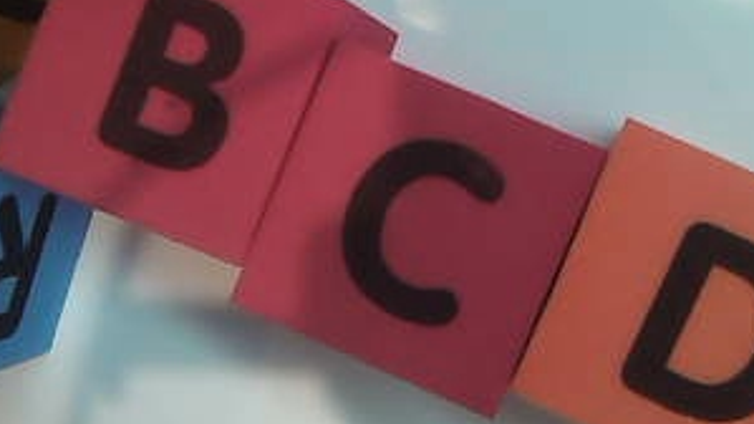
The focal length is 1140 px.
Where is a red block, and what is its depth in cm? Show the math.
Pixel: (177, 56)
Edges: (39, 29), (291, 133)
Span in pixels = √((291 − 39)² + (133 − 29)²) = 273 px
Physical span ≈ 4.9 cm
Depth = focal length × physical span ÷ span in pixels = 1140 × 4.9 ÷ 273 = 20.5 cm
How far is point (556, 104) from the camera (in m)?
0.243
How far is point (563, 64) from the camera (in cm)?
24.3
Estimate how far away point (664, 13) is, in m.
0.241
